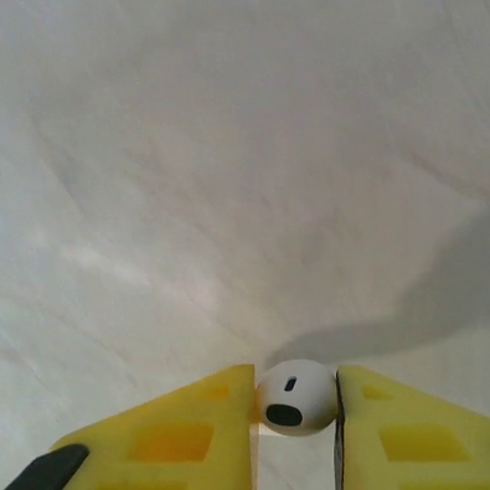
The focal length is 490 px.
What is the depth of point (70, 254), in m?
0.107
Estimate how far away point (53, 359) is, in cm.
11.3
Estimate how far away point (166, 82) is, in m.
0.096
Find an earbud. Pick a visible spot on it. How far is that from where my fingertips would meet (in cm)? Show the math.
Where the fingertips would meet: at (295, 392), depth ≈ 9.3 cm
Earbud: at (295, 392), depth ≈ 8.5 cm
Ahead = object depth - fingertip depth = 8.5 - 9.3 = -0.8 cm
Right of the fingertips ≈ 0.0 cm
Down from the fingertips ≈ -0.3 cm
Total distance = √(ahead² + right² + down²) = √((-0.8)² + 0.0² + (-0.3)²) = 0.9 cm
